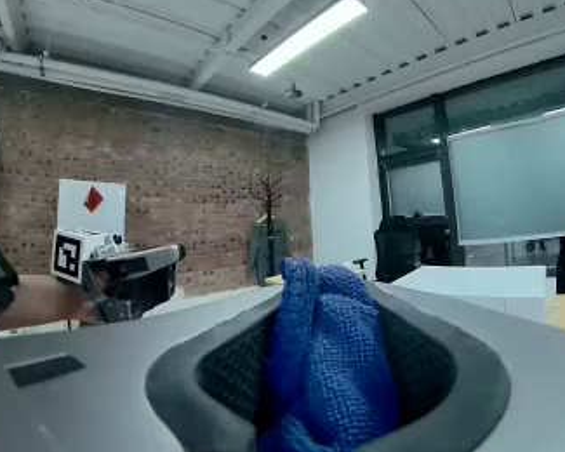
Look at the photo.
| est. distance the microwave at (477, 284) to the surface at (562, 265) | 83 cm. |
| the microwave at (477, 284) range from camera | 65 cm. |
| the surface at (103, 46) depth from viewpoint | 207 cm. |
